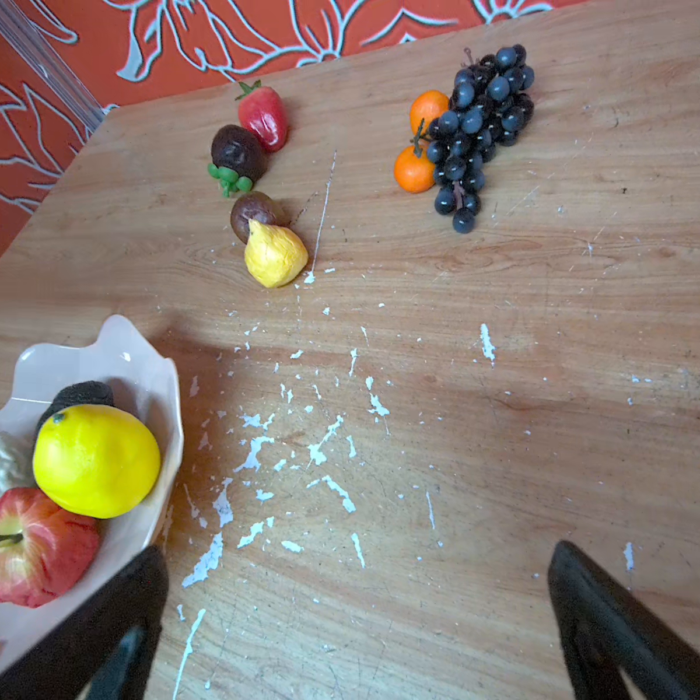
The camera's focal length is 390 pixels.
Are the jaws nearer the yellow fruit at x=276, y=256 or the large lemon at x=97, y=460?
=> That's the large lemon.
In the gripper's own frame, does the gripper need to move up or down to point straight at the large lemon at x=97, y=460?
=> Go down.
